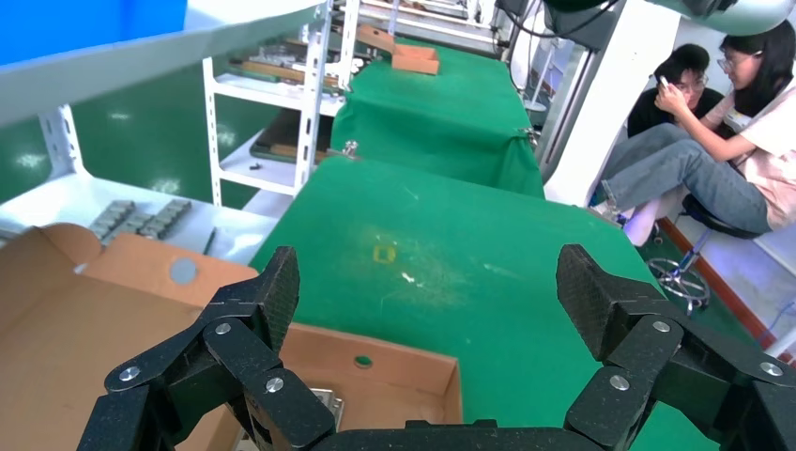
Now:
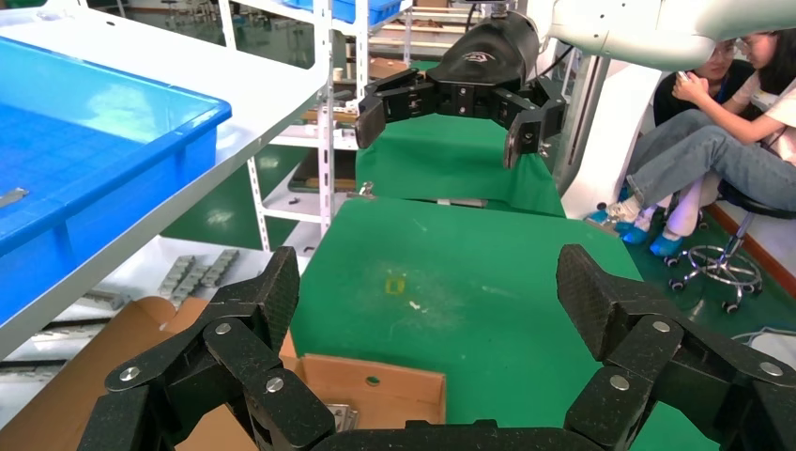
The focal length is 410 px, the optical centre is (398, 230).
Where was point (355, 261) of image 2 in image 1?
[337, 222]
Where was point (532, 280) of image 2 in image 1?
[537, 263]
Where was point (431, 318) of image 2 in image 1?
[428, 293]
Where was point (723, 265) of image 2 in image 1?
[677, 278]
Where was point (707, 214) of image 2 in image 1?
[661, 230]
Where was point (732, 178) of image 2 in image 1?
[700, 193]
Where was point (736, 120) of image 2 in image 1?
[712, 137]
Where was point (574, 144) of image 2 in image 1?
[553, 143]
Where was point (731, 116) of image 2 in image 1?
[708, 133]
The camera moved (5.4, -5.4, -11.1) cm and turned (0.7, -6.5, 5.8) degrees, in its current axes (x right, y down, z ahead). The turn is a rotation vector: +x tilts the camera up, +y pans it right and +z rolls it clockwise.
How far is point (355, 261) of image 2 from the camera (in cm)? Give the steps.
Same point in image 1: (337, 222)
Lens distortion: small
With the camera's turn undone = (337, 222) rotated by (-0.7, 6.5, -5.8) degrees = (384, 231)
Shift in y = 231 − 261 = -30 px
Pixels from centre = 231 − 230 = 1 px
Depth = (focal length × move down − pixels from centre × move ahead) / shift = (410 × (-5.4) − 1 × (-11.1)) / (-30) = (-2214 − (-11.1)) / (-30) = -2202.9 / (-30) = 73.4 cm
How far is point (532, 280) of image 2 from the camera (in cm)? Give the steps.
Same point in image 1: (537, 263)
Lens distortion: small
With the camera's turn undone = (537, 263) rotated by (-0.7, 6.5, -5.8) degrees = (594, 252)
Shift in x = 594 − 532 = 62 px
Pixels from centre = 594 − 398 = 196 px
Depth = (focal length × move right − pixels from centre × move ahead) / shift = (410 × 5.4 − 196 × (-11.1)) / 62 = (2214 − (-2175.6)) / 62 = 4389.6 / 62 = 70.8 cm
